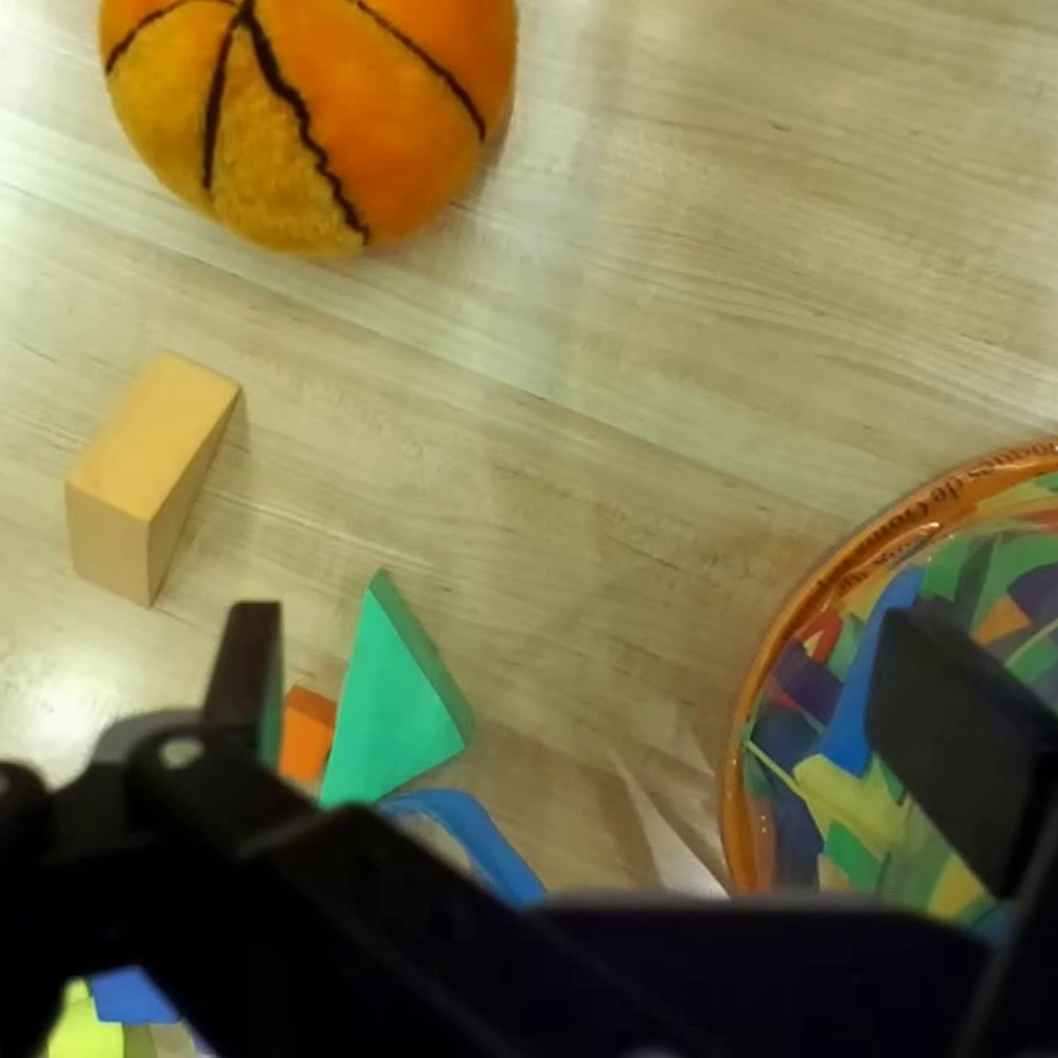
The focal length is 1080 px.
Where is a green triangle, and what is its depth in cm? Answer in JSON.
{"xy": [403, 714], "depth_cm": 41.2}
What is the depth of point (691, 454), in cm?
41.6
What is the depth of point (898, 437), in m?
0.402
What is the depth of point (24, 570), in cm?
47.0
